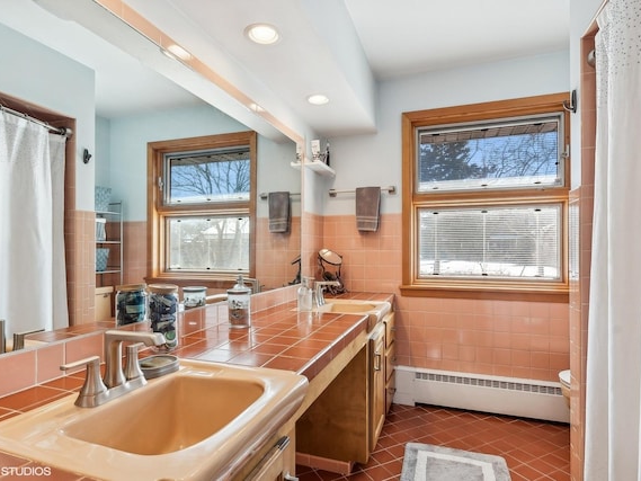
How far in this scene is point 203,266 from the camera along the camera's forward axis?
173 centimetres

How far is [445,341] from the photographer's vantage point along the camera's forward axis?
2938 mm

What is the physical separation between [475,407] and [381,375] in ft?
3.11

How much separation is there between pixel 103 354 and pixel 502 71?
10.0 ft

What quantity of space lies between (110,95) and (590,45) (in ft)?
5.92

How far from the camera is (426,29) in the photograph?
242cm

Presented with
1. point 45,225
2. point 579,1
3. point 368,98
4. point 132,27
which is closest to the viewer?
point 45,225

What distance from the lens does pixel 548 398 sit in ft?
8.78

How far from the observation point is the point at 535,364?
2.72 m

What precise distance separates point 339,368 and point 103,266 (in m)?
0.94

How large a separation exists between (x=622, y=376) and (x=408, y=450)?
60.8 inches

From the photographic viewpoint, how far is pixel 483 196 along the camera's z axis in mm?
2912

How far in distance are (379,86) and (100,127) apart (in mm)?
2420

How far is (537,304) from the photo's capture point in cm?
272

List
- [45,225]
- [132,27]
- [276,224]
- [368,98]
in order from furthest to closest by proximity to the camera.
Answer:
[368,98]
[276,224]
[132,27]
[45,225]

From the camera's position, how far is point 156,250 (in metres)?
1.49

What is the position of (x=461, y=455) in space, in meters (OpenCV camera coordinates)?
(0.82, 1.26, 2.24)

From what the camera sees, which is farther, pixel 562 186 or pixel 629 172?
pixel 562 186

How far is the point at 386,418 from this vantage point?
2740 mm

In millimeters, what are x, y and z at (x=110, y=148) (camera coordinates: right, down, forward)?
(-696, -307, 1264)

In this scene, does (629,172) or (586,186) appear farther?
(586,186)

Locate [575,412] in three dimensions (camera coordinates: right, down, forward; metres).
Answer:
(1.11, 0.75, 1.66)
